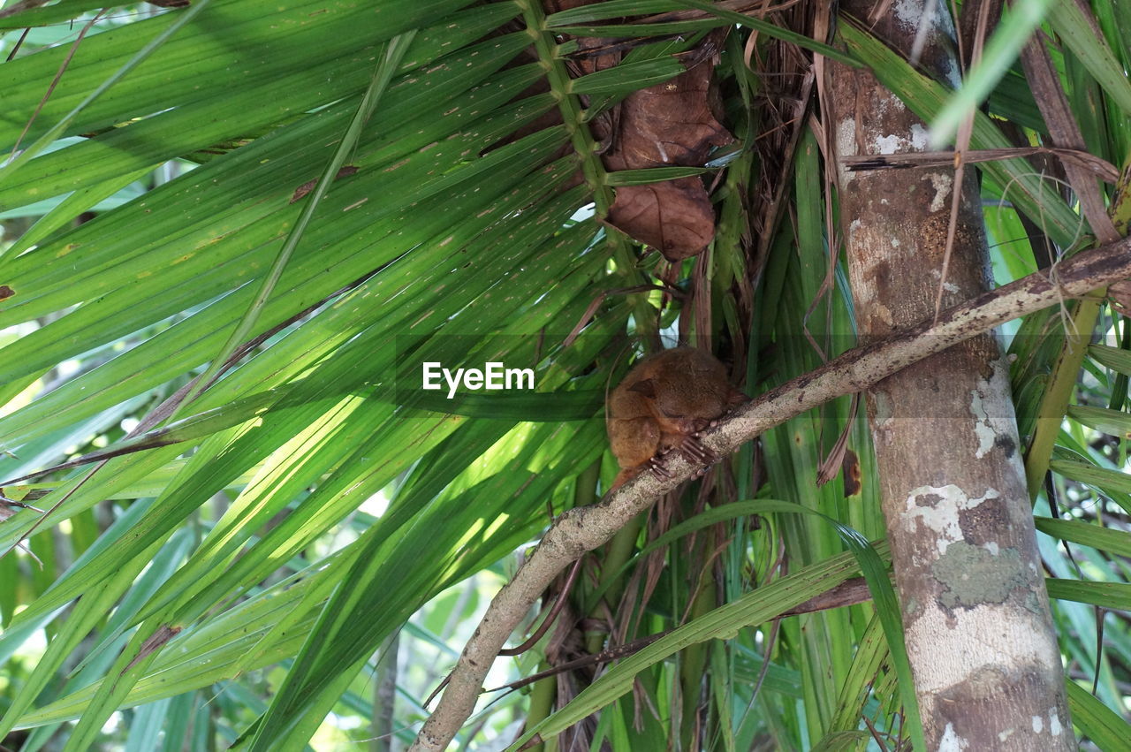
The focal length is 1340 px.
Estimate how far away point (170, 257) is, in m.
0.732
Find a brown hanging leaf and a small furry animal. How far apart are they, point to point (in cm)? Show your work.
Brown hanging leaf: at (667, 144), depth ~ 87.4 cm
Small furry animal: at (666, 409), depth ~ 90.1 cm
Gap in the image plane ~ 17.4 cm
Depth gap = 90.1 - 87.4 = 2.7 cm
Distance = sqrt(gap in the image plane**2 + depth gap**2) = sqrt(17.4**2 + 2.7**2) = 17.6 cm
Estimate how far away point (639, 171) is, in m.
0.869
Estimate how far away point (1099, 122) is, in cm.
73.6
